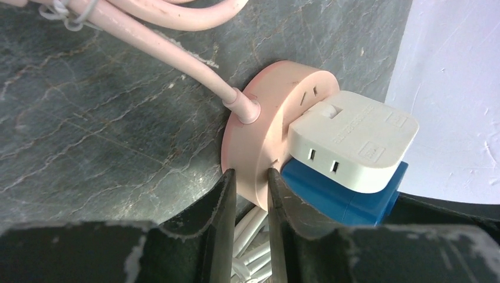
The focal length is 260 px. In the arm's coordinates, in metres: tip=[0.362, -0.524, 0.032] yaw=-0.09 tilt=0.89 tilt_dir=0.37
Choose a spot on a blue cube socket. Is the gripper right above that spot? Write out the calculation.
Blue cube socket: pixel (357, 209)
Where the gripper would land: (225, 160)
Gap right in the picture ≈ 0.023 m
Gap up in the picture ≈ -0.008 m
Picture right, in the arm's axes = (cos(yaw), sin(yaw)) = (cos(-0.09), sin(-0.09)) = (0.996, -0.090)
Picture up, in the arm's axes = (-sin(yaw), cos(yaw)) = (0.090, 0.996)
Move = gap right × picture right + gap up × picture up = 0.023 × (0.996, -0.090) + (-0.008) × (0.090, 0.996) = (0.022, -0.010) m
Target = tip + move = (0.362, -0.524) + (0.022, -0.010) = (0.384, -0.534) m
Distance to move = √(0.022² + (-0.010)²) = 0.024 m
Lined up (within 0.02 m)? 0.024 ≥ 0.02, so no
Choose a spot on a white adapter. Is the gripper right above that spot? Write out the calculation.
White adapter: pixel (351, 135)
Where the gripper would land: (225, 160)
Gap right in the picture ≈ 0.032 m
Gap up in the picture ≈ 0.027 m
Picture right, in the arm's axes = (cos(yaw), sin(yaw)) = (cos(-0.09), sin(-0.09)) = (0.996, -0.090)
Picture up, in the arm's axes = (-sin(yaw), cos(yaw)) = (0.090, 0.996)
Move = gap right × picture right + gap up × picture up = 0.032 × (0.996, -0.090) + 0.027 × (0.090, 0.996) = (0.034, 0.024) m
Target = tip + move = (0.362, -0.524) + (0.034, 0.024) = (0.396, -0.500) m
Distance to move = √(0.034² + 0.024²) = 0.042 m
Lined up (within 0.02 m)? 0.042 ≥ 0.02, so no
